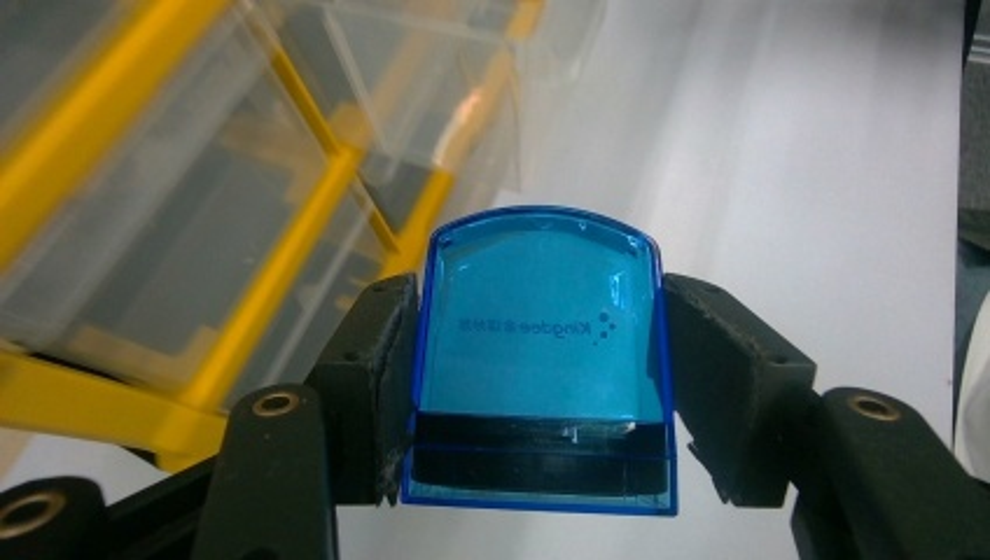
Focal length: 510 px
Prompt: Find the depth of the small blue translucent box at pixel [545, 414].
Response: The camera is 0.08 m from the small blue translucent box at pixel [545, 414].

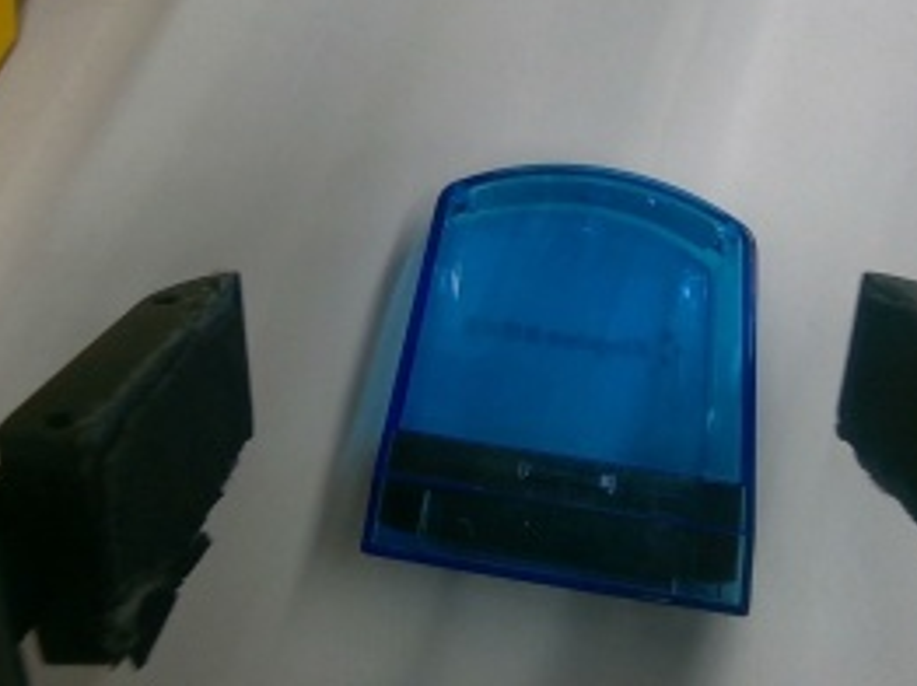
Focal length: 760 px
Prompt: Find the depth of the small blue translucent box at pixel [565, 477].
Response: The camera is 0.10 m from the small blue translucent box at pixel [565, 477].

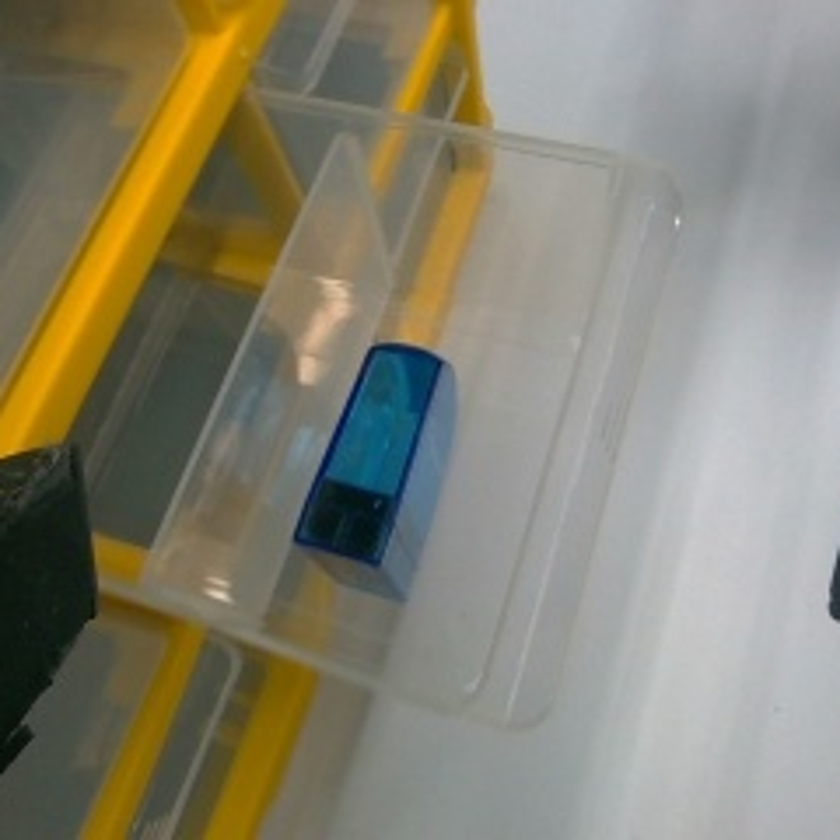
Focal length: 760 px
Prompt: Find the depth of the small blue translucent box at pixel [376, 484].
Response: The camera is 0.17 m from the small blue translucent box at pixel [376, 484].

